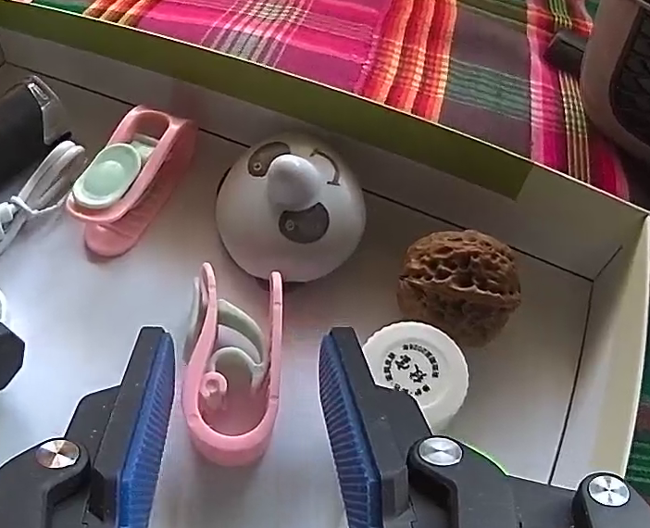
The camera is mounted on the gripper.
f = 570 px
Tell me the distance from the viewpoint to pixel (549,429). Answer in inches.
~5.5 inches.

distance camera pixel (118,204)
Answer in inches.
~5.6 inches.

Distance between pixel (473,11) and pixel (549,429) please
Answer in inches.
~7.4 inches.

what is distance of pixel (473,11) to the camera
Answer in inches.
~9.5 inches.

